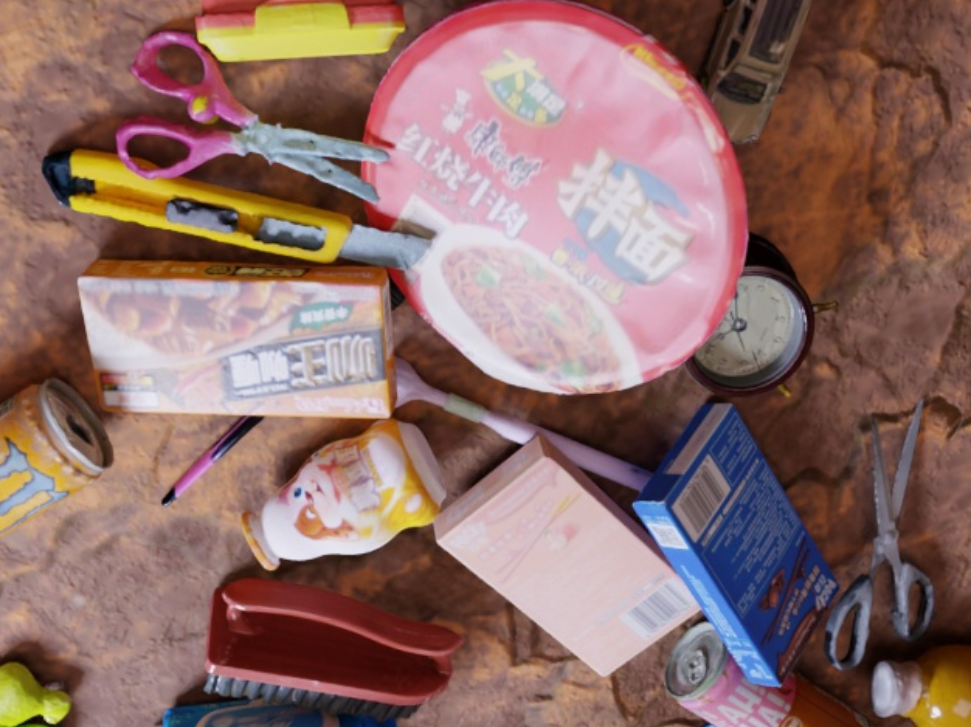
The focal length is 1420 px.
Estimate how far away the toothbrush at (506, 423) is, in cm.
80.8
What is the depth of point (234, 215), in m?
0.682
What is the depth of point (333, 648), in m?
0.797
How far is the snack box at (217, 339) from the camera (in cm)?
72.4
